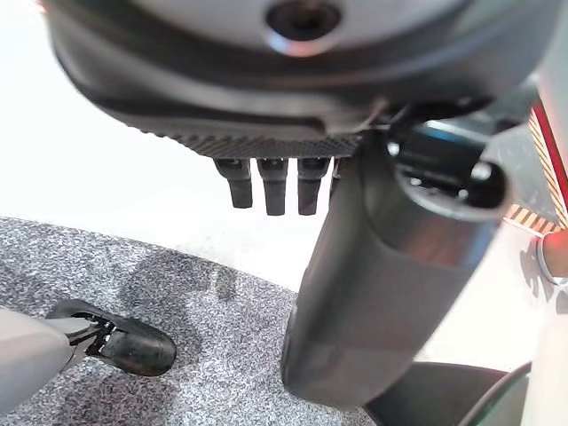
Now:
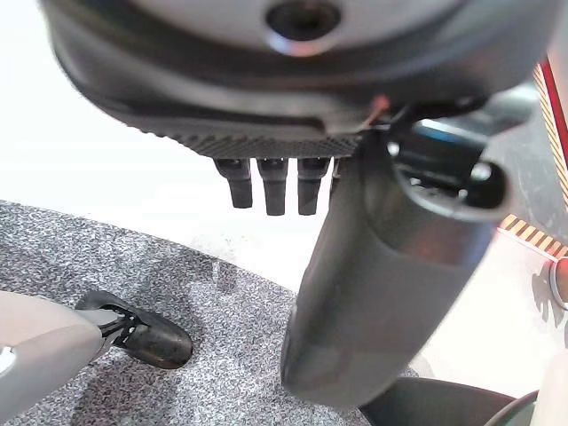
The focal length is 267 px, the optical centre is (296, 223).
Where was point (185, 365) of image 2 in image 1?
[170, 370]
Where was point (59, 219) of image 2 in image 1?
[23, 227]
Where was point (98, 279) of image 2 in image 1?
[68, 287]
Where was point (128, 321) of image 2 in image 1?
[102, 329]
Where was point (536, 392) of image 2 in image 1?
[529, 364]
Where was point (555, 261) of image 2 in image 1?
[541, 237]
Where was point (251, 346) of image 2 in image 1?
[239, 345]
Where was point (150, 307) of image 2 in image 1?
[127, 313]
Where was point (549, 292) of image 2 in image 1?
[538, 268]
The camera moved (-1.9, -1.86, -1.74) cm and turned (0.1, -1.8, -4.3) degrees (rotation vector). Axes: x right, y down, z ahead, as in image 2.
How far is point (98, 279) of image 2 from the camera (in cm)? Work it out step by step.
Match in image 1: (68, 287)
Lens distortion: small
Without the rotation = (68, 287) rotated by (-0.1, 1.8, 4.3) degrees = (78, 269)
Disparity in x = 78 - 98 = -20 px
Pixels from centre = 78 - 296 = -218 px
Depth = (focal length · move right - pixels from centre · move ahead) / disparity = (267 · (-1.9) - (-218) · (-1.74)) / (-20) = (-507.3 - 379.32) / (-20) = -886.62 / (-20) = 44.3 cm
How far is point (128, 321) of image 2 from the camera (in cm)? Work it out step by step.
Match in image 1: (102, 329)
Lens distortion: small
Without the rotation = (102, 329) rotated by (-0.1, 1.8, 4.3) degrees = (107, 313)
Disparity in x = 107 - 128 = -21 px
Pixels from centre = 107 - 296 = -189 px
Depth = (focal length · move right - pixels from centre · move ahead) / disparity = (267 · (-1.9) - (-189) · (-1.74)) / (-21) = (-507.3 - 328.86) / (-21) = -836.16 / (-21) = 39.8 cm
